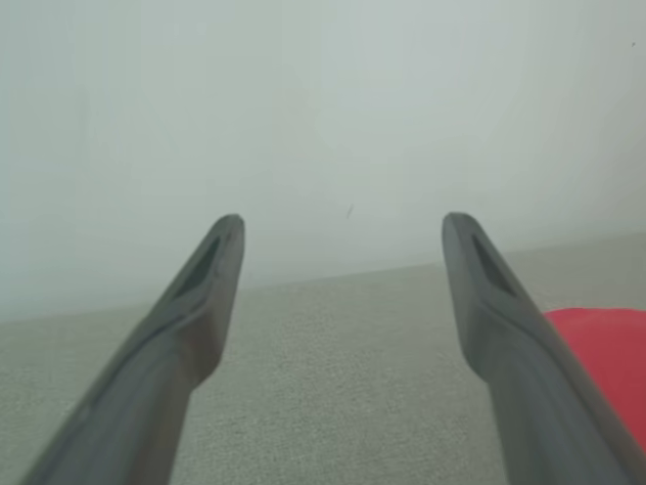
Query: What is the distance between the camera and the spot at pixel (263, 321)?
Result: 375 mm
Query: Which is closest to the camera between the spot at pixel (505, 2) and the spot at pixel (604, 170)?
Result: the spot at pixel (505, 2)
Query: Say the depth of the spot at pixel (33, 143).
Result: 468 mm
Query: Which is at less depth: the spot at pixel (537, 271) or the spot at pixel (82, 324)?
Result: the spot at pixel (82, 324)
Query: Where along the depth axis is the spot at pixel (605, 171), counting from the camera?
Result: 685 mm
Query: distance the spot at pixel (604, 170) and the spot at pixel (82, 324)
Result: 676 mm
